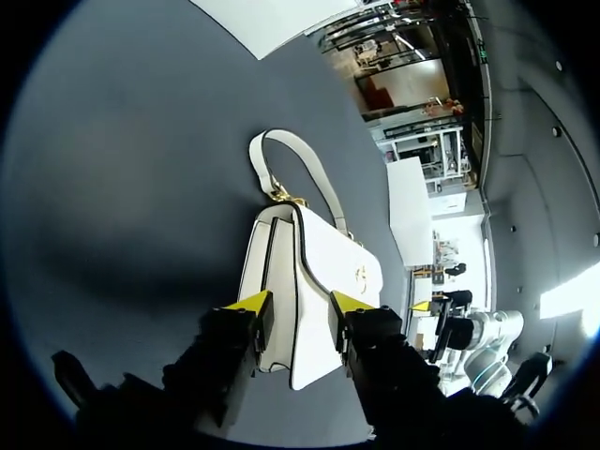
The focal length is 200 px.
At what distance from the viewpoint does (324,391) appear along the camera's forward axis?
22.8cm

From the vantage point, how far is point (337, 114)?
0.379m

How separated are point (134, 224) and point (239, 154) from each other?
0.109 m

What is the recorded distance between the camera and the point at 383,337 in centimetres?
6.8

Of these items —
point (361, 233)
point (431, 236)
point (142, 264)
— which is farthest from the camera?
point (431, 236)

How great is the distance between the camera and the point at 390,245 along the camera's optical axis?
615mm

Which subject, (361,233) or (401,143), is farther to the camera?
(401,143)

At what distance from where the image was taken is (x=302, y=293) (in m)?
0.117

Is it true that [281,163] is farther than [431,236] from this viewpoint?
No

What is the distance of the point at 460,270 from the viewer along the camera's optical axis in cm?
381.5

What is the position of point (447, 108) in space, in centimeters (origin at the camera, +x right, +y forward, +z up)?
(255.4, 226.8, 198.6)

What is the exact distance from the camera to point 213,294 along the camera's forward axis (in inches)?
5.14

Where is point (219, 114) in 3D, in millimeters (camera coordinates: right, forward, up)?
(-72, 149, 98)

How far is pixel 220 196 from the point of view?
147 mm

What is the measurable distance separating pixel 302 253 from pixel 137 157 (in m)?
0.130

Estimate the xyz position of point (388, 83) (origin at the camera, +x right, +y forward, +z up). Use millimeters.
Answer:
(2046, 3399, 3210)

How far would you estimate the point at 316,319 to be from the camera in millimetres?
121

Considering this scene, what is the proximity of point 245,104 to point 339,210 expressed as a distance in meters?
0.189

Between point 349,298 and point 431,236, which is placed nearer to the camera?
point 349,298

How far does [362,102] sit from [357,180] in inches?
175.64

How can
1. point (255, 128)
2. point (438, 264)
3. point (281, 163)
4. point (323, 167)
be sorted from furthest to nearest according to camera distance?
point (438, 264) → point (323, 167) → point (281, 163) → point (255, 128)

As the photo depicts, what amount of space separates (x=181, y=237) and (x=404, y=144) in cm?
392.2

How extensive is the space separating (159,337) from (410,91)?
509.3 centimetres
